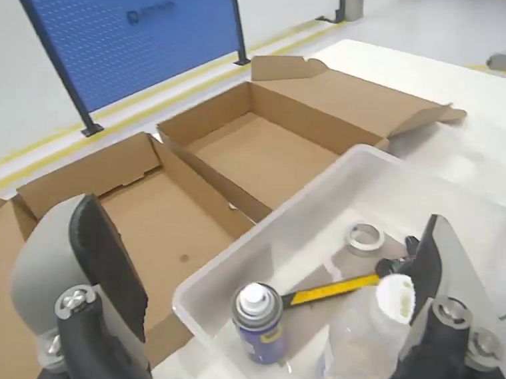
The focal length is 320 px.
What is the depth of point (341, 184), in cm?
41.2
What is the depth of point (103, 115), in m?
2.434
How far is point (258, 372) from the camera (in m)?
0.319
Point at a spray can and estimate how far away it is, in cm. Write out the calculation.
Position in the image: (259, 308)
Opposite edges: (235, 325), (281, 321)
Span in pixels = sqrt((281 - 235)**2 + (325 - 321)**2) = 46 px
Actual span ~ 3.7 cm
Depth = focal length * actual span / span in pixels = 320 * 3.7 / 46 = 25.7 cm
